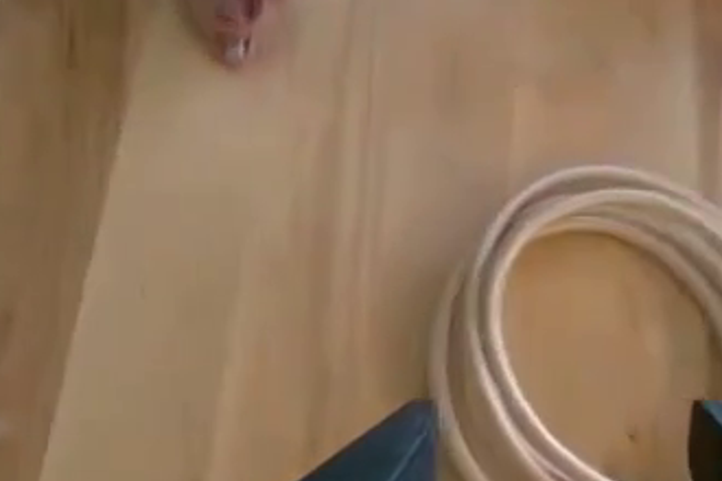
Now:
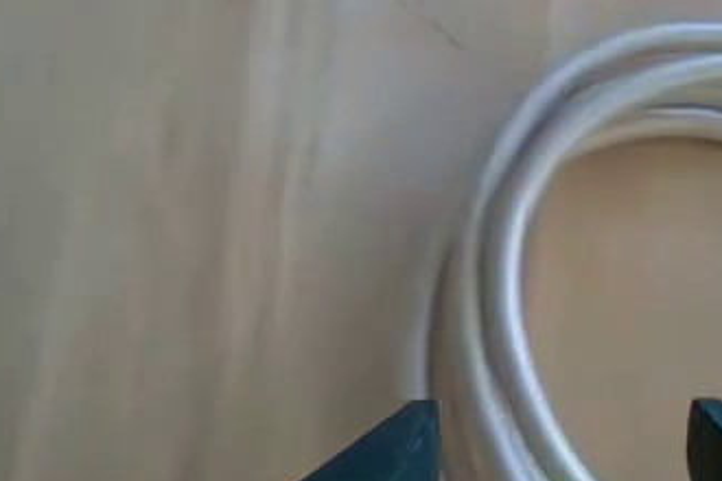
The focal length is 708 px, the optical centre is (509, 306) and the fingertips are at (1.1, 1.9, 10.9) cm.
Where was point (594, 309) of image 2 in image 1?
[538, 332]
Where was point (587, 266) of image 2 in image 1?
[534, 307]
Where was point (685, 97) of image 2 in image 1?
[593, 211]
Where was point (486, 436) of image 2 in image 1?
[483, 398]
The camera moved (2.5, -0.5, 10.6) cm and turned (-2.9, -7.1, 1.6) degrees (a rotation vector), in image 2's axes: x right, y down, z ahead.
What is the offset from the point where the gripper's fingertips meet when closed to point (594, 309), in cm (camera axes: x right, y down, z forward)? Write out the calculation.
Match in image 1: (538, 332)
Lens distortion: small, but there's too little parallax to triangulate reliably
Depth by eye: about 15.6 cm
Right of the camera = (x - centre x) * depth / focal length = (594 - 509) * 15.6 / 708 = 1.9 cm
Down from the camera = (y - centre y) * depth / focal length = (309 - 306) * 15.6 / 708 = 0.1 cm
From the fingertips = (right, down, depth) - fingertips = (1.9, 0.1, 15.6) - (1.1, 1.9, 10.9) = (0.8, -1.8, 4.7) cm
Between the fingers? no
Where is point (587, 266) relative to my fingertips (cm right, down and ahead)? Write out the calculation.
Match in image 1: (534, 307)
Lens distortion: small, but there's too little parallax to triangulate reliably
Depth by eye: about 15.8 cm
Right of the camera = (x - centre x) * depth / focal length = (587 - 509) * 15.8 / 708 = 1.7 cm
Down from the camera = (y - centre y) * depth / focal length = (266 - 306) * 15.8 / 708 = -0.9 cm
From the fingertips = (right, down, depth) - fingertips = (1.7, -0.9, 15.8) - (1.1, 1.9, 10.9) = (0.6, -2.8, 4.9) cm
Between the fingers? no
